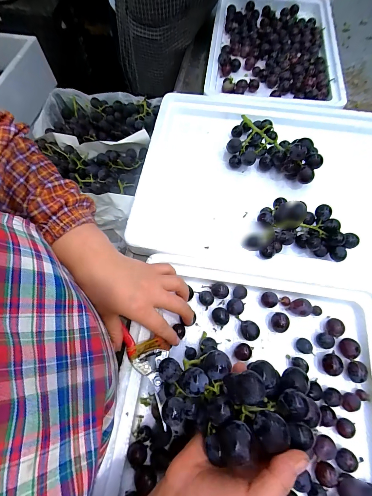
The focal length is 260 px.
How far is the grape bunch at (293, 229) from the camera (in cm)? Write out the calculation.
Edges: (245, 237), (359, 242)
Real size ≈ 18.8 cm
Size in the image = √((359 − 245)² + (242 − 237)²) = 114 px
Distance = focal length × real size / size in the image = 260 × 18.8 / 114 = 42.9 cm
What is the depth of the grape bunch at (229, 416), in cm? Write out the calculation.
Edges: (163, 410), (319, 410)
Real size ≈ 14.8 cm
Size in the image = 319 − 163 = 156 px
Distance = focal length × real size / size in the image = 260 × 14.8 / 156 = 24.7 cm
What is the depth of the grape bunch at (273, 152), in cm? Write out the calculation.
Edges: (228, 141), (323, 162)
Real size ≈ 18.3 cm
Size in the image = √((323 − 228)² + (162 − 141)²) = 97 px
Distance = focal length × real size / size in the image = 260 × 18.3 / 97 = 49.1 cm
